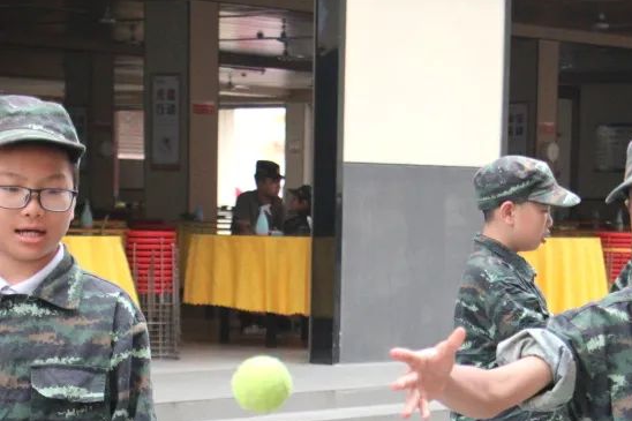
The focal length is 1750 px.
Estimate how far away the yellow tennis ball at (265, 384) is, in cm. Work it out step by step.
Edge pixels: (230, 384), (292, 384)
Actual span ≈ 14.9 cm
Span in pixels = 292 − 230 = 62 px
Depth = focal length × actual span ÷ span in pixels = 1750 × 14.9 ÷ 62 = 420.6 cm
